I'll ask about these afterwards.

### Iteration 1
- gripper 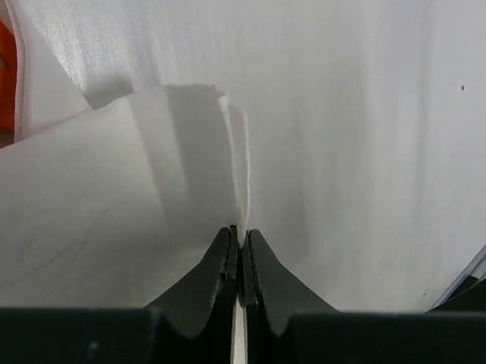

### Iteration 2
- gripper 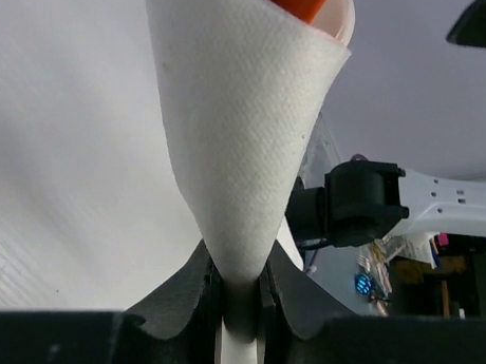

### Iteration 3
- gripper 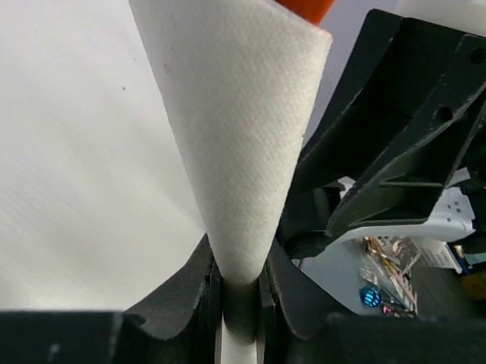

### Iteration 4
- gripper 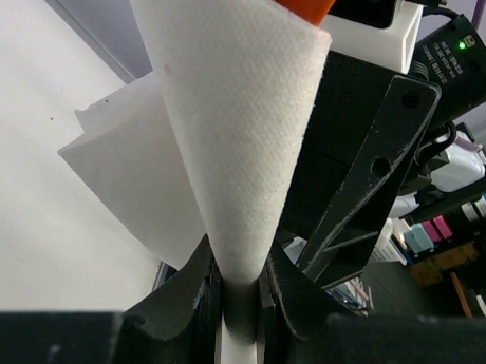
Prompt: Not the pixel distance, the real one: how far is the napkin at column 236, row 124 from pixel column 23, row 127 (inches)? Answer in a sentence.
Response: distance from the napkin at column 236, row 124 to pixel column 23, row 127 is roughly 17.0 inches

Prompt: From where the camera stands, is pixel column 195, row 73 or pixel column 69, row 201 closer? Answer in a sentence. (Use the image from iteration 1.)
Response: Of pixel column 195, row 73 and pixel column 69, row 201, the lower depth value goes to pixel column 69, row 201.

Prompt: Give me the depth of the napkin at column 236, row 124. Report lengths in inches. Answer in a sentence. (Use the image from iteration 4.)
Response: As far as I can tell, the napkin at column 236, row 124 is 3.1 inches from the camera.

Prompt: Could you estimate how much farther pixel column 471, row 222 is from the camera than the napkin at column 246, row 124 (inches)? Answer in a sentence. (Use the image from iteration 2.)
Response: Pixel column 471, row 222 sits deeper in the scene than the napkin at column 246, row 124, by 13.7 inches.

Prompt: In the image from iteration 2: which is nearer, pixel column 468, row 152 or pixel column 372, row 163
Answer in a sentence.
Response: Weighing pixel column 468, row 152 against pixel column 372, row 163 for camera distance, the nearer is pixel column 372, row 163.

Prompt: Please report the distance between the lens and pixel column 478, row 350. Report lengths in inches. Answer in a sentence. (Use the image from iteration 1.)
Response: Relative to the camera, pixel column 478, row 350 sits at a depth of 1.2 inches.

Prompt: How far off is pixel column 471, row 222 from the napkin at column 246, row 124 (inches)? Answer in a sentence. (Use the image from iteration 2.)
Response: The estimated distance from pixel column 471, row 222 to the napkin at column 246, row 124 is 16.7 inches.

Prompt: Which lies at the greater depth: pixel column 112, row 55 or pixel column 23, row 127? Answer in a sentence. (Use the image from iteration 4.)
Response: Of pixel column 112, row 55 and pixel column 23, row 127, the one farther from the camera is pixel column 112, row 55.

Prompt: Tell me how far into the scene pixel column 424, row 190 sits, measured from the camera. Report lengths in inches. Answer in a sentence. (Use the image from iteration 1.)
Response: The distance from the camera to pixel column 424, row 190 is 12.4 inches.

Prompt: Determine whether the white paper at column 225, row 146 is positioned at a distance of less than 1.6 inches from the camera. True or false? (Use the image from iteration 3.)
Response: False.

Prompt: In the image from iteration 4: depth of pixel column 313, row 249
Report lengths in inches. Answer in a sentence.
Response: As far as I can tell, pixel column 313, row 249 is 7.0 inches from the camera.

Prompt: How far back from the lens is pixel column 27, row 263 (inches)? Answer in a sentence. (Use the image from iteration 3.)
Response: The distance between the camera and pixel column 27, row 263 comes out to 13.1 inches.

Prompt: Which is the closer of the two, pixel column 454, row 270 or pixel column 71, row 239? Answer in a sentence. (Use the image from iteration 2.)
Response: Looking at pixel column 454, row 270 and pixel column 71, row 239, what sits nearer the lens is pixel column 71, row 239.

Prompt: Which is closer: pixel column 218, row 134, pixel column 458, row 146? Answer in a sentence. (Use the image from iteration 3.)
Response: Of pixel column 458, row 146 and pixel column 218, row 134, the one nearer the lens is pixel column 218, row 134.

